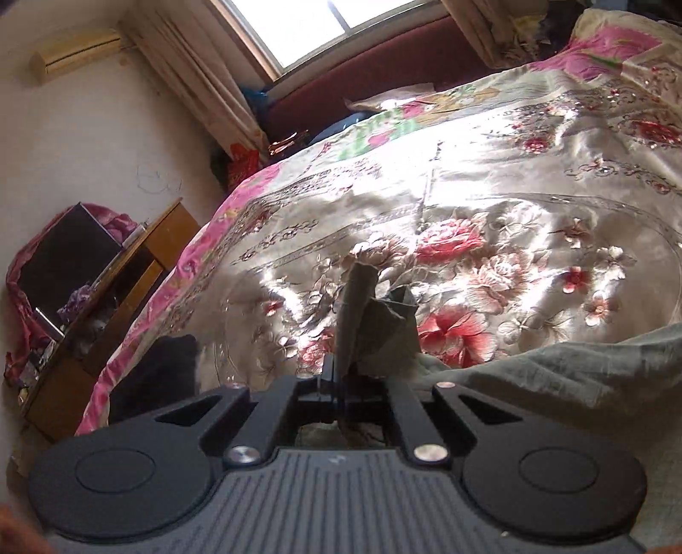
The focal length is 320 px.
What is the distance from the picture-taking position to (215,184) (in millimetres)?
2453

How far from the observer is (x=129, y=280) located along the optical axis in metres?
1.32

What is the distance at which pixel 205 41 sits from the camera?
175.7 centimetres

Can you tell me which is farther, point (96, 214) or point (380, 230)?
point (96, 214)

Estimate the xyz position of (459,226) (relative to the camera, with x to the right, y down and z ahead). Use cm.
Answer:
(16.3, -8.2, 40.1)

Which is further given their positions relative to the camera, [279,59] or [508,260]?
[279,59]

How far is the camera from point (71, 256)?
1.26 meters

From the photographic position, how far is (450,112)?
74.3 centimetres

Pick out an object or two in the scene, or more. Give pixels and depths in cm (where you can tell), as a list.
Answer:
- pant-leg hem (366, 315)
- bedspread (489, 179): 43.9 cm
- pants (575, 362)
- wooden desk (106, 298): 119.0 cm

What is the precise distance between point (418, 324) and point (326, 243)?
0.28 m

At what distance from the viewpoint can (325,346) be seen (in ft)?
1.20

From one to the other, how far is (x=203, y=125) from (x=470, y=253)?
277.8 centimetres

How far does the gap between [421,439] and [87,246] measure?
1.93m

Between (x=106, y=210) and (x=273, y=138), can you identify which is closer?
(x=106, y=210)

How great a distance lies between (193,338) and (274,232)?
0.960 feet

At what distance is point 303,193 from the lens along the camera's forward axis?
794 mm

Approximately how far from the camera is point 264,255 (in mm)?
630

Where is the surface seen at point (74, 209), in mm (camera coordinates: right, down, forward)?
(-1514, -450, 1318)
